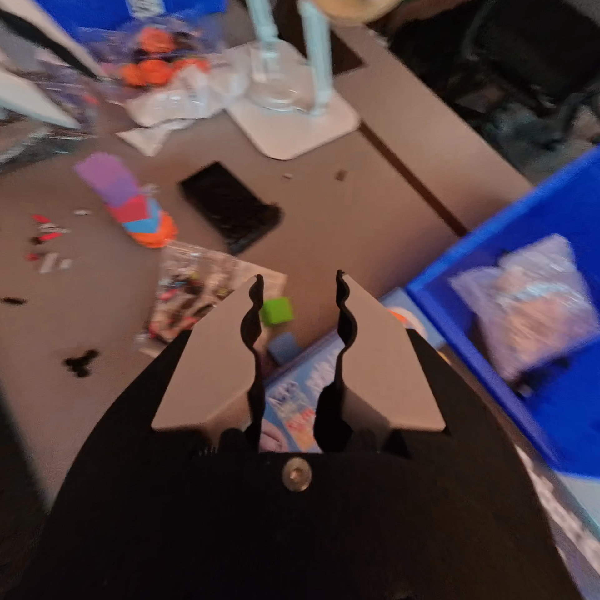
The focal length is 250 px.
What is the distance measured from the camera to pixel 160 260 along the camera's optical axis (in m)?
0.280

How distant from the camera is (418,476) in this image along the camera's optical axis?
1.94 inches

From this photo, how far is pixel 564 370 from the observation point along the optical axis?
11.58 inches

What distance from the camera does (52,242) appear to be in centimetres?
27.0

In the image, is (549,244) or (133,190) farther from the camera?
(549,244)

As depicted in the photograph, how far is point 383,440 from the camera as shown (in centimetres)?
6.5

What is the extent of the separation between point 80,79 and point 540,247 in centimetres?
60.4

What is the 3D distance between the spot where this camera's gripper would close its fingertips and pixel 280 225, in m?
0.180

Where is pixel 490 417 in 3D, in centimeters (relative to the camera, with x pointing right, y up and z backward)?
(4.8, -3.0, -6.4)

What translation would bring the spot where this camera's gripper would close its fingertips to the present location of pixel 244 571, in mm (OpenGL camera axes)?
(-9, -56, 114)

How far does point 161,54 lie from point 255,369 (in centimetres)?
48.1

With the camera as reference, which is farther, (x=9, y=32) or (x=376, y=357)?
(x=9, y=32)

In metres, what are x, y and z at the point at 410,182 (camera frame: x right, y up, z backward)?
(0.158, 0.168, -0.362)

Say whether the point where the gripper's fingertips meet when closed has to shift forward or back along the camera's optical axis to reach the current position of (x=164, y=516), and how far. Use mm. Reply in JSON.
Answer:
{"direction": "back", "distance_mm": 109}

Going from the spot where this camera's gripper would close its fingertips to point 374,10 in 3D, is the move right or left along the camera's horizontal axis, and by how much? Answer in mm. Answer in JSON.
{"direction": "right", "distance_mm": 55}

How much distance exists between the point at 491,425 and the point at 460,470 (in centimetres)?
1.7

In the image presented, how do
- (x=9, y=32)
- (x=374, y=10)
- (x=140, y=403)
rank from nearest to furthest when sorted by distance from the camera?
(x=140, y=403), (x=374, y=10), (x=9, y=32)

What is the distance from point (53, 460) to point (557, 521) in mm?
406

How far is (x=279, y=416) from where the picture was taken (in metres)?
0.192

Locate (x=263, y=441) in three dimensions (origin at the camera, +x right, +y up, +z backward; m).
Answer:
(-0.027, -0.104, -0.185)

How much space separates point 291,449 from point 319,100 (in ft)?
1.373

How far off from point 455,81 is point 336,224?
84.44 inches

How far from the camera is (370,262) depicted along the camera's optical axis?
0.312 metres

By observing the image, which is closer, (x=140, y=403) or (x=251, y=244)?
(x=140, y=403)

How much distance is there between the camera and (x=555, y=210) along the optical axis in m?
0.347

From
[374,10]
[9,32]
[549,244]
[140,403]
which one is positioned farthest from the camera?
[9,32]

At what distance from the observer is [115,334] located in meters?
0.250
